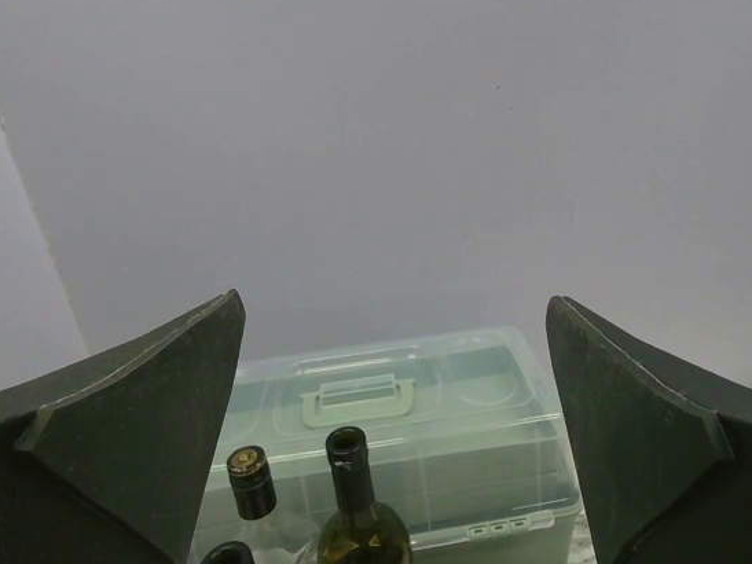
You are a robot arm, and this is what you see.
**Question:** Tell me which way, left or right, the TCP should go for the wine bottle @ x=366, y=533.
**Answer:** left

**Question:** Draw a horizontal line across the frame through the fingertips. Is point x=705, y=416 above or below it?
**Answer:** below

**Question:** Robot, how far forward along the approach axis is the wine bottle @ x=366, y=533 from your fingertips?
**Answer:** 0.008 meters

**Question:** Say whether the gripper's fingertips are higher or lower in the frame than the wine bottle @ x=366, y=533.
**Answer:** higher

